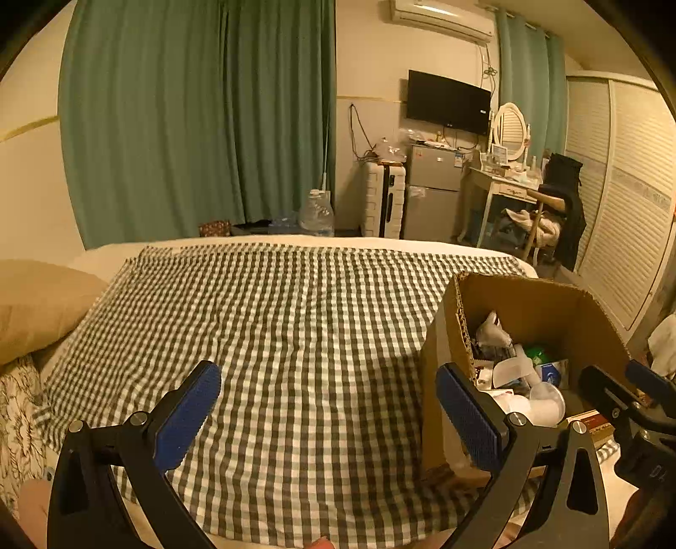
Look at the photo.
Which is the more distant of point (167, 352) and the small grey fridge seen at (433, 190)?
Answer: My answer is the small grey fridge seen at (433, 190).
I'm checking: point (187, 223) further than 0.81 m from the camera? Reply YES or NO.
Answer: YES
